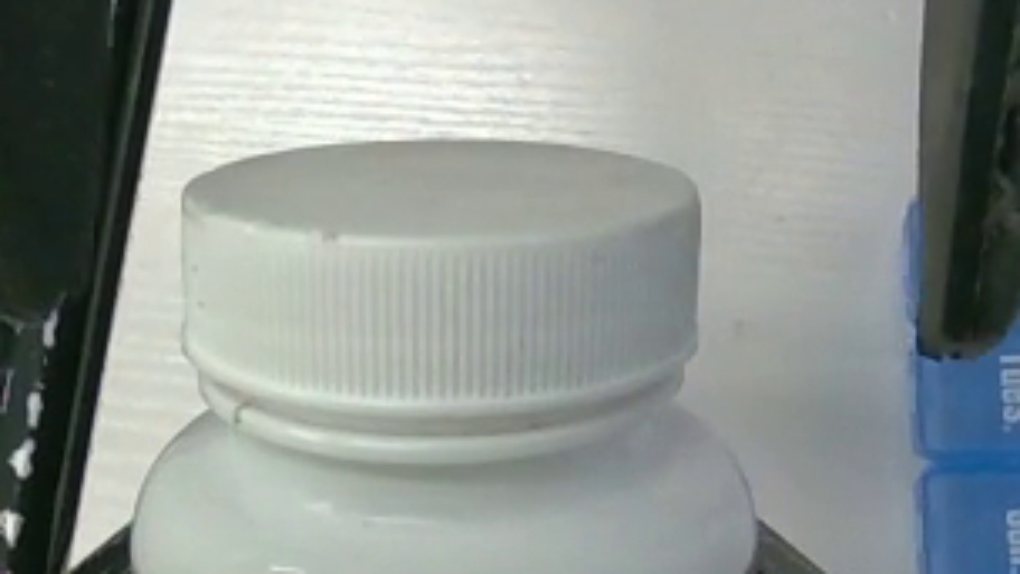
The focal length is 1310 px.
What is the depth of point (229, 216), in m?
0.086
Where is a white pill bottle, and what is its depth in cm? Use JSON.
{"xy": [444, 542], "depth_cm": 8.4}
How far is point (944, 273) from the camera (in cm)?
9.2
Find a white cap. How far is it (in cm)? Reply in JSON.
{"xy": [370, 280], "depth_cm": 8.1}
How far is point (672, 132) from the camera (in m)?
0.306
